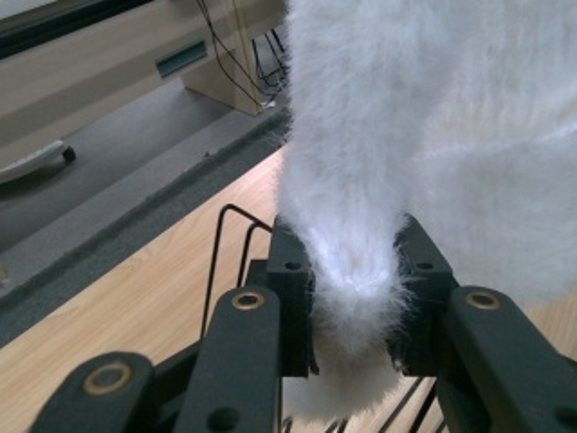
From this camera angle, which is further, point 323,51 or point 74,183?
point 74,183

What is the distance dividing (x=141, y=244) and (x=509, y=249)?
130.1 cm

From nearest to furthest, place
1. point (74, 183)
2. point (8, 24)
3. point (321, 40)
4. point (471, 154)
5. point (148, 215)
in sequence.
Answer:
point (321, 40)
point (471, 154)
point (8, 24)
point (148, 215)
point (74, 183)

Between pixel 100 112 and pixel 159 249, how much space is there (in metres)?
1.02

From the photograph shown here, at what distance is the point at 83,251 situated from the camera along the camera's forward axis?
4.336 feet

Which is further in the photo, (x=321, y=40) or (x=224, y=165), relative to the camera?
(x=224, y=165)

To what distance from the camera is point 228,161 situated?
1563 millimetres

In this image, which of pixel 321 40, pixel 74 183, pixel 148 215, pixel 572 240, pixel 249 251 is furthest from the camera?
pixel 74 183

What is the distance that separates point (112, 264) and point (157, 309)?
955 mm

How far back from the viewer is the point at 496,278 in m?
0.15

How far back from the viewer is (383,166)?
86 millimetres

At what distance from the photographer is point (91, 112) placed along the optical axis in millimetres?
1271

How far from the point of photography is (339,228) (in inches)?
3.45

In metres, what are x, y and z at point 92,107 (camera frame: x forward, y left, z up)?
(1.267, 0.625, 0.349)

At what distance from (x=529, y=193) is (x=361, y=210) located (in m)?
0.07

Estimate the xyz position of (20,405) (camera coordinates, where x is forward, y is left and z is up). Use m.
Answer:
(0.360, 0.242, -0.171)

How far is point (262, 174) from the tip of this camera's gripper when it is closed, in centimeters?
43.9

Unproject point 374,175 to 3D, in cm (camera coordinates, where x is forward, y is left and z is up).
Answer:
(8.6, -1.9, 0.9)

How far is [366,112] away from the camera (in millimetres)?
82

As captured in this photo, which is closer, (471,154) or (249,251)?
(471,154)

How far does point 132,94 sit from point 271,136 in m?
0.55

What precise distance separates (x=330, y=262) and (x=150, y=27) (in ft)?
4.72

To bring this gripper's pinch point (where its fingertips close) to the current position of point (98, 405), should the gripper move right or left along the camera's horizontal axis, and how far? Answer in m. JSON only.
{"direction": "left", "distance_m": 0.038}

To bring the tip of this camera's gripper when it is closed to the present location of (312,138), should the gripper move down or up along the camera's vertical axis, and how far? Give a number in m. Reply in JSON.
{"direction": "up", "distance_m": 0.025}

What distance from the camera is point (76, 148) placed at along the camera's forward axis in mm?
1764

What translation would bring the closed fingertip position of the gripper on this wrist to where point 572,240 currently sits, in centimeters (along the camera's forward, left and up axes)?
(2.5, -9.0, -0.1)

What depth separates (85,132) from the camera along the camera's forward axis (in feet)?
6.08
